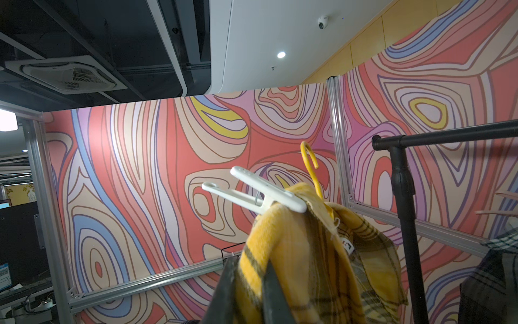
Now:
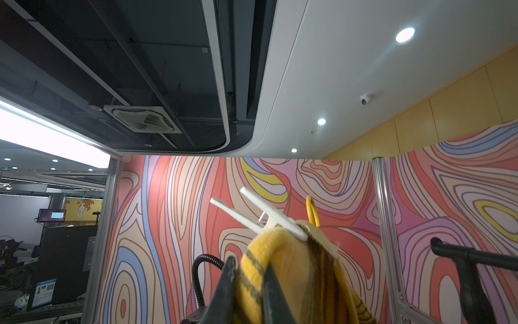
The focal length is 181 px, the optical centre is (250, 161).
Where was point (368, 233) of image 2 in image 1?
[325, 152]
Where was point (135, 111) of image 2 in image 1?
[55, 66]
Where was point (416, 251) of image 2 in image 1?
[362, 158]
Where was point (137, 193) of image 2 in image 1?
[75, 156]
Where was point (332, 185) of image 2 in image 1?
[290, 112]
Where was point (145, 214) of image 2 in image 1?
[93, 177]
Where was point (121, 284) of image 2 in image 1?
[88, 249]
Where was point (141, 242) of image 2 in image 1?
[97, 205]
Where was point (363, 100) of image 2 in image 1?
[321, 24]
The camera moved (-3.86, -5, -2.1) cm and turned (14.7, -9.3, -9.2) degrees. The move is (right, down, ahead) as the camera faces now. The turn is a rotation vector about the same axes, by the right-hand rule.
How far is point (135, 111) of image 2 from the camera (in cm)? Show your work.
Match in image 1: (55, 66)
Lens distortion: small, but non-square pixels can throw off triangulation
Depth ≈ 270.0 cm
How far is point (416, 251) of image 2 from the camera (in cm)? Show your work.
Match in image 1: (362, 158)
Lens distortion: small, but non-square pixels can throw off triangulation
Depth ≈ 59.2 cm
